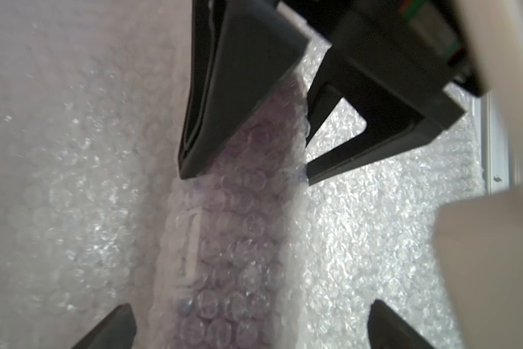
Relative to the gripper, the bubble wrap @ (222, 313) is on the left.
